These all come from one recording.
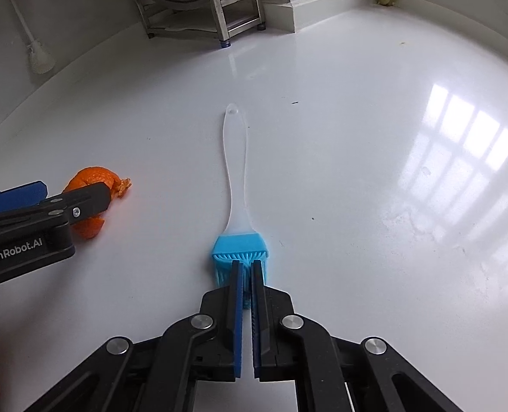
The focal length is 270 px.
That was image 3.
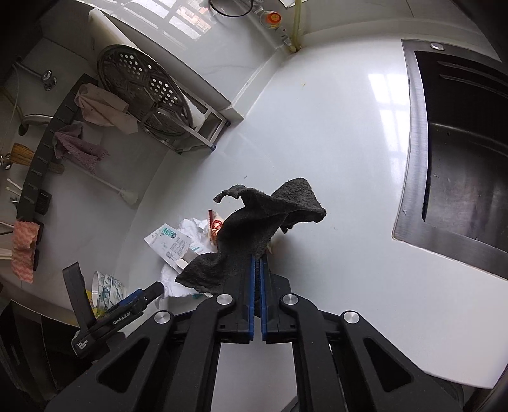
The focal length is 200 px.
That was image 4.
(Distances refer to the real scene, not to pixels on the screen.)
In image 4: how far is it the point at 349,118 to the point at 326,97 ~76 millimeters
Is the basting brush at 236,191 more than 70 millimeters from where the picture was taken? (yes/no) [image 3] Yes.
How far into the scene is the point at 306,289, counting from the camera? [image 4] Roughly 172 millimeters from the viewpoint.
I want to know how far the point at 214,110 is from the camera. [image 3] The depth is 214 millimeters.
